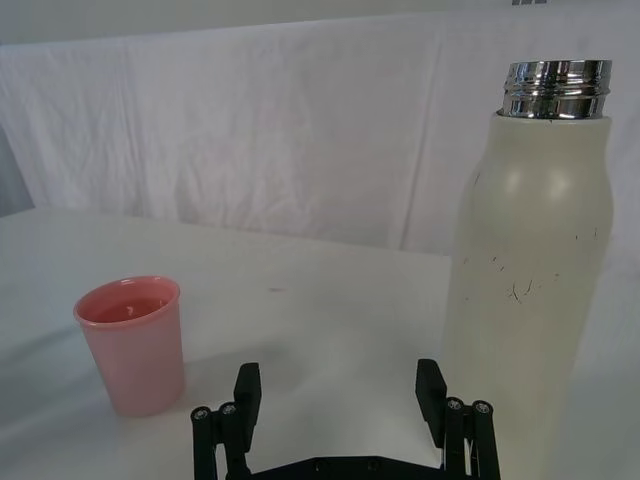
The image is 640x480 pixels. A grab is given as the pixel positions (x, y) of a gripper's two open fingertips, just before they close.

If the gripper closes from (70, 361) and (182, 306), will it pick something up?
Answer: Yes

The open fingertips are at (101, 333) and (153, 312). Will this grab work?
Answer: No

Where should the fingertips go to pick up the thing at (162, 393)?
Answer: [[65, 353], [199, 316]]

